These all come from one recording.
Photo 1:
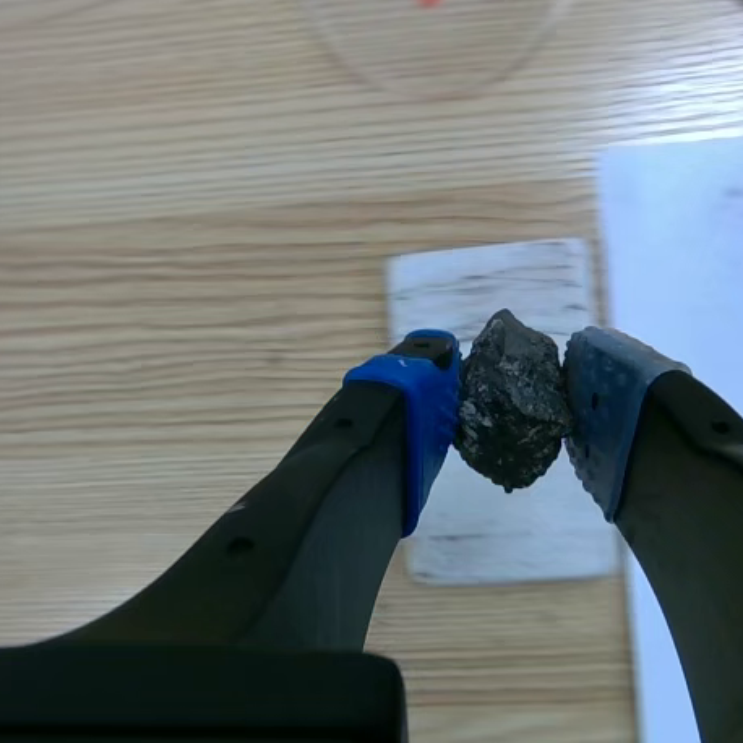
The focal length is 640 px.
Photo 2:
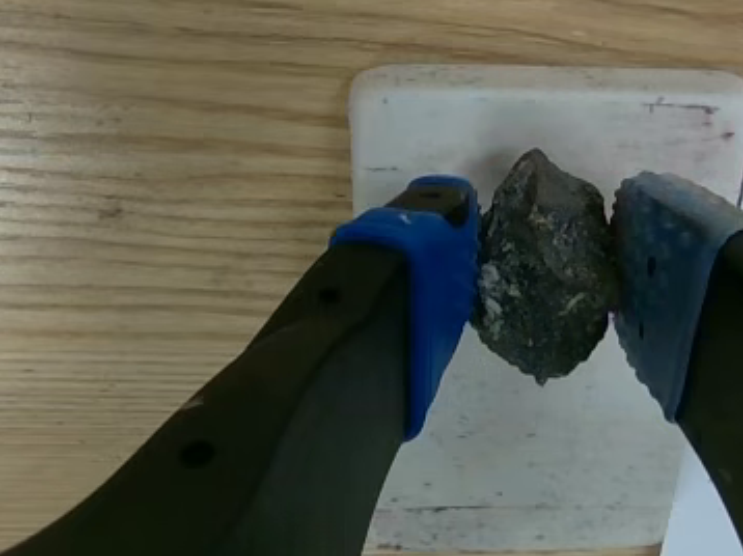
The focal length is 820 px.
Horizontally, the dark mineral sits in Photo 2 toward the right.
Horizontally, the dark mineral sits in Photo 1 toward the right.
